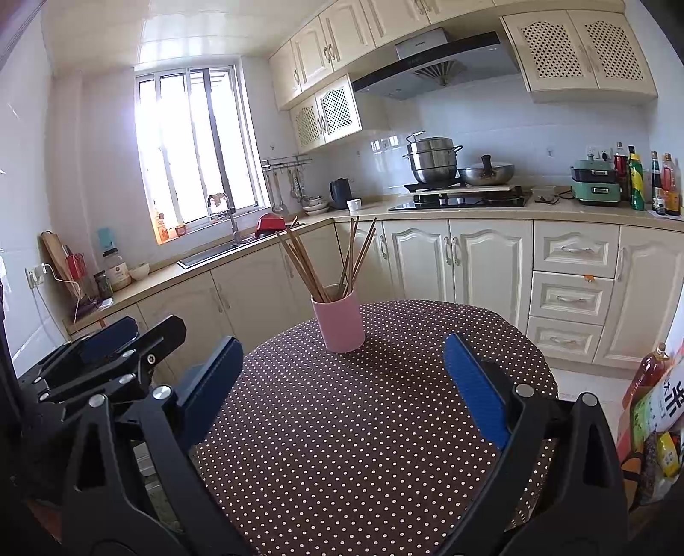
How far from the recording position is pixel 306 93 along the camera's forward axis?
1.67 m

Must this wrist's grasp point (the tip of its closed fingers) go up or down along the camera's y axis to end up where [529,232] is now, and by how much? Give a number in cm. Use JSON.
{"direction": "up", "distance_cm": 15.9}

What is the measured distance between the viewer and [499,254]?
3.233ft

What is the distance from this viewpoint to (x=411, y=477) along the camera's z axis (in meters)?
0.21

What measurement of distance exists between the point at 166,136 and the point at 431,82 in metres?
1.81

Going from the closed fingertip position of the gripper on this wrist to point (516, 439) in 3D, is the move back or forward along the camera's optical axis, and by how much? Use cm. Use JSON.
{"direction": "back", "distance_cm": 8.4}

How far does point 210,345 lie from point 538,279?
1.57 metres

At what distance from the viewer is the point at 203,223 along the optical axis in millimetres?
1680

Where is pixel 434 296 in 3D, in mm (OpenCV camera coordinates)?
(477, 175, 1327)

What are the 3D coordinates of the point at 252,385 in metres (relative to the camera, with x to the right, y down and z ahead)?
(-0.164, 0.219, 0.414)

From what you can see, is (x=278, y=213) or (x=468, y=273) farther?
(x=278, y=213)

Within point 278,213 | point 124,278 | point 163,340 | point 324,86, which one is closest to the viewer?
point 163,340

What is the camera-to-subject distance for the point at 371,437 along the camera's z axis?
277 mm

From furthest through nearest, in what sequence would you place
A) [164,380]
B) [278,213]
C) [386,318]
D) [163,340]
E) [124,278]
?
[278,213]
[124,278]
[164,380]
[386,318]
[163,340]

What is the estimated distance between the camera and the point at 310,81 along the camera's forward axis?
153.6 centimetres

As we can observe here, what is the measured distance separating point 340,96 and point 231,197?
42.83 inches

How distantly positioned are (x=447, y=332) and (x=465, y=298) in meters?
0.85

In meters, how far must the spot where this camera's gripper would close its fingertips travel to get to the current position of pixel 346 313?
0.32

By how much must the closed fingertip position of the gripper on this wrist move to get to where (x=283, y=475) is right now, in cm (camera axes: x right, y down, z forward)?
(-7.5, 22.0, 10.5)

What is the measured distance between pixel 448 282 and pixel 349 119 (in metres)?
1.22

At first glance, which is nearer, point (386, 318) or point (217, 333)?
point (386, 318)

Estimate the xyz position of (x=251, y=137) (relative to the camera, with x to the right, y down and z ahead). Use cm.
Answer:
(-72.7, -98.1, 180.7)

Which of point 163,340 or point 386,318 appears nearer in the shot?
point 163,340

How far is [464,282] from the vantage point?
1.17 metres

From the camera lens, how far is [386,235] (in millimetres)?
1422

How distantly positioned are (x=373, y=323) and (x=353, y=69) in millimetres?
1595

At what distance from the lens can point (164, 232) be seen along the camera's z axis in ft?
4.71
